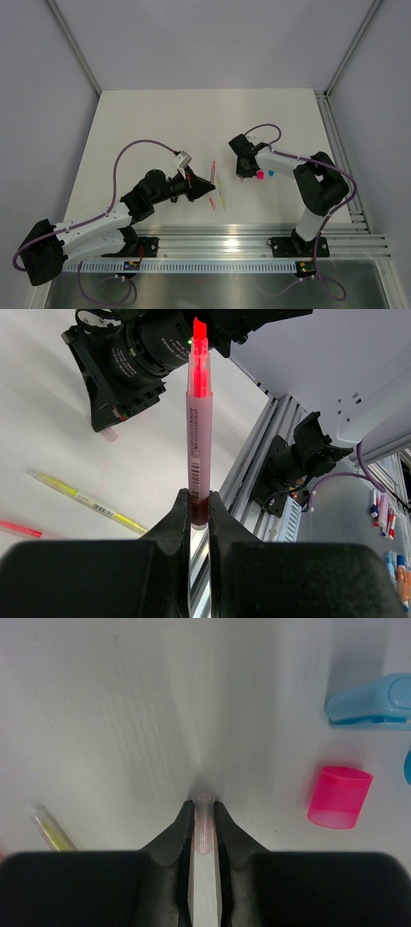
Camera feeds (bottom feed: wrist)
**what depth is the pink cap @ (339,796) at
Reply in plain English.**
Relative to the camera, the pink cap @ (339,796) sits at a depth of 13.0 centimeters.

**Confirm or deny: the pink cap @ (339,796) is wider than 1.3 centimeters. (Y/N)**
Y

